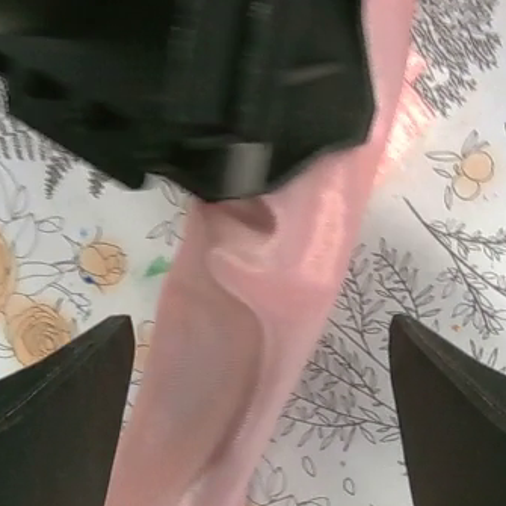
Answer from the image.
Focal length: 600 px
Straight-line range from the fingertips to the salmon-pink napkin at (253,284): 2 centimetres.
